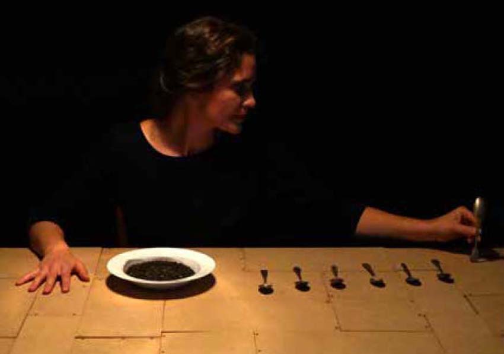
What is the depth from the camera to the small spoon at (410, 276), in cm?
165.2
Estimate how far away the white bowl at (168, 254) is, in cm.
164.0
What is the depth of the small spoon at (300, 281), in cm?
159.7
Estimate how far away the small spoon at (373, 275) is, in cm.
164.0
